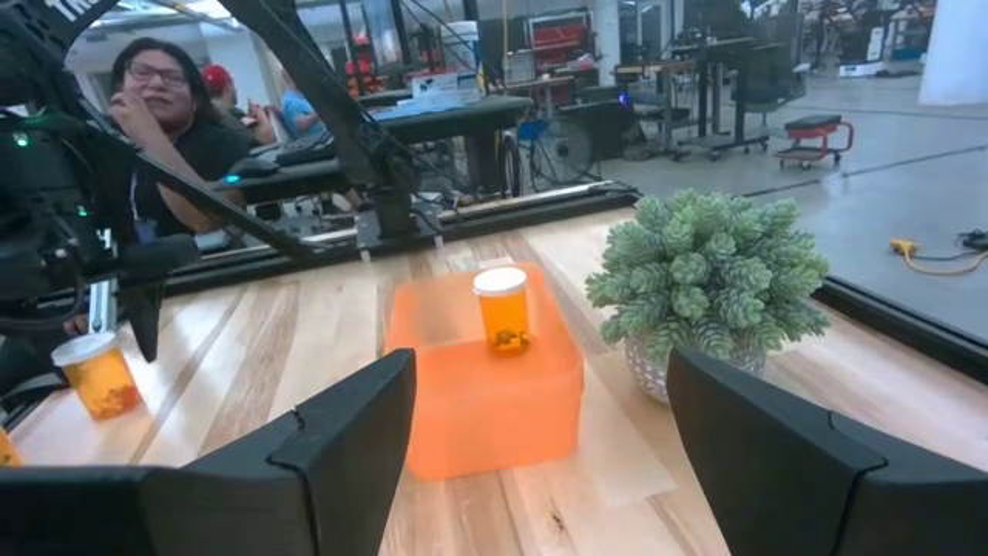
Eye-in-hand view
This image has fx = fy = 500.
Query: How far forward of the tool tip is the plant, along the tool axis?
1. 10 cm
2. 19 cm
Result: 2
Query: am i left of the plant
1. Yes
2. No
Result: 1
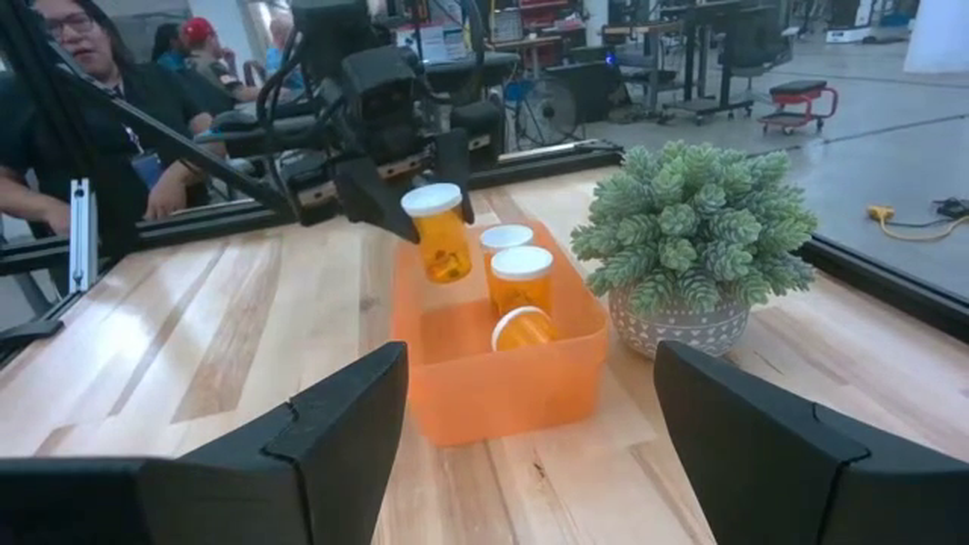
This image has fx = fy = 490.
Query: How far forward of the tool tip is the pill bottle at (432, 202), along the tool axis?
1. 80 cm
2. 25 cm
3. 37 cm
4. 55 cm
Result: 2
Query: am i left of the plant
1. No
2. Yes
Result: 2
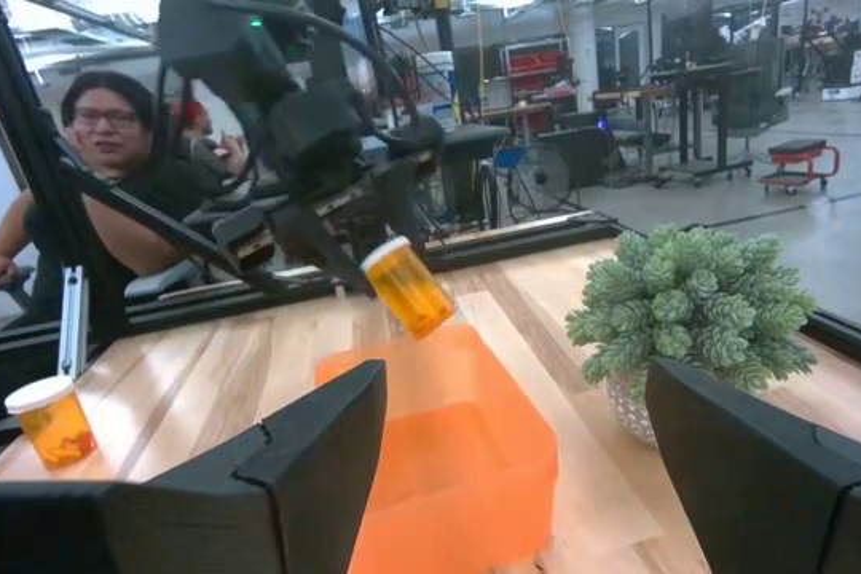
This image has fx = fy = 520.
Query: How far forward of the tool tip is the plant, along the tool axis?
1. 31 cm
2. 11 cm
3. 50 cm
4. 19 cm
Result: 4
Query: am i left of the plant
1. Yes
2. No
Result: 1
